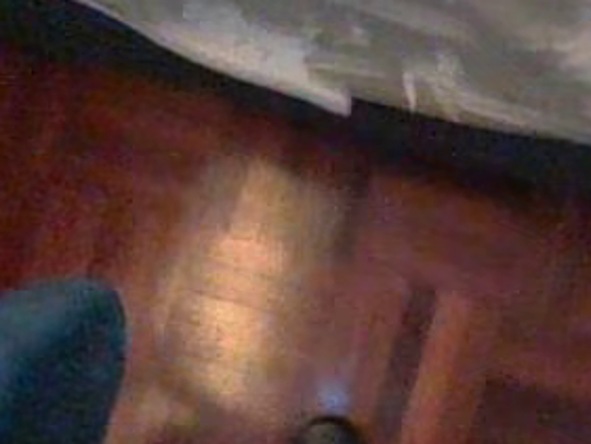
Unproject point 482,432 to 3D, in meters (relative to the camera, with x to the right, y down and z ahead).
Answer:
(0.148, 0.165, 0.643)

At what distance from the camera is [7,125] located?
28.20 inches

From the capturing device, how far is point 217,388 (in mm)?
673

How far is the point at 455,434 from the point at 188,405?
21.2 centimetres

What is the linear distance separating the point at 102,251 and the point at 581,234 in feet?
1.259

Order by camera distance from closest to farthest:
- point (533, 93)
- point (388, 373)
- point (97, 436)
1. point (97, 436)
2. point (533, 93)
3. point (388, 373)

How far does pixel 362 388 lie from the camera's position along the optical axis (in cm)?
65.8

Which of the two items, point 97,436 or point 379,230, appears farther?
point 379,230

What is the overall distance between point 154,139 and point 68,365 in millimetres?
622

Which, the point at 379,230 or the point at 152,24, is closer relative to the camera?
the point at 152,24

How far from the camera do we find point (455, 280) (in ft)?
2.148

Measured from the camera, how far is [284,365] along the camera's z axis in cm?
66.7

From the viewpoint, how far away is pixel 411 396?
25.69 inches

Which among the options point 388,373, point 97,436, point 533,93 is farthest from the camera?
point 388,373

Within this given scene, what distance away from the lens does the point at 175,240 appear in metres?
0.688

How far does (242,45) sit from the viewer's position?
461 mm

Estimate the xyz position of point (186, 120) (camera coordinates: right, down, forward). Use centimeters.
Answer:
(-8.5, -8.1, 69.4)

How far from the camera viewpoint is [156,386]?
0.680 meters

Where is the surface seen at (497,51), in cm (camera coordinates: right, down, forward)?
(9.1, -7.6, 36.9)

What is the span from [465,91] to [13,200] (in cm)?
42.5

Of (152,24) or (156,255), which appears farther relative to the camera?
(156,255)

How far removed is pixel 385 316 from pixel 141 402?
0.673 ft

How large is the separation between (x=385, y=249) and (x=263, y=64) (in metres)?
0.230
